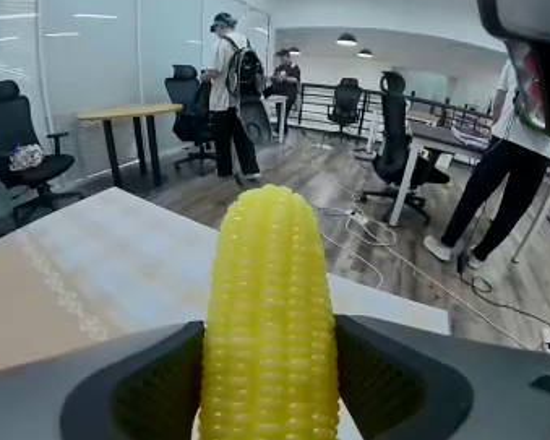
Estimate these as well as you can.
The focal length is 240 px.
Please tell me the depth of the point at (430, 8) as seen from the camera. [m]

About 2.92 meters.

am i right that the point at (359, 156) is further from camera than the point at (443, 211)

yes

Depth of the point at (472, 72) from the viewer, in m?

The depth is 3.68 meters.

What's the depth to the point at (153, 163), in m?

Roughly 2.15 meters from the viewpoint.

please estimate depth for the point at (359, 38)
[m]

Around 4.19 meters.

